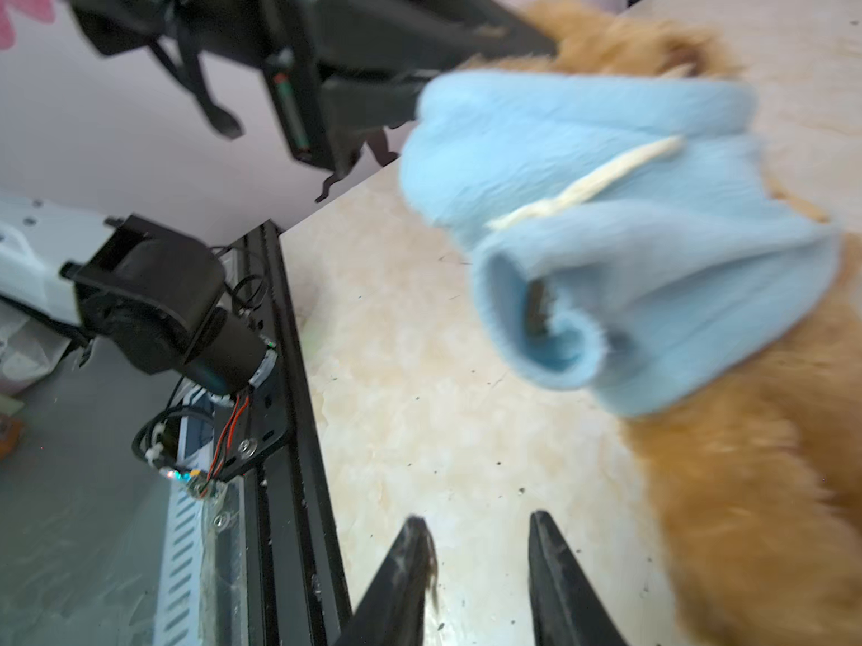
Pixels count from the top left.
If the gripper moved sideways into the cream drawstring seen at x=631, y=159, which side of the gripper, left or right, would trail behind the contact, as the camera sees it?
left

Suppose the cream drawstring seen at x=631, y=159 gets nudged to the left in the picture; would it end up more centred?
yes

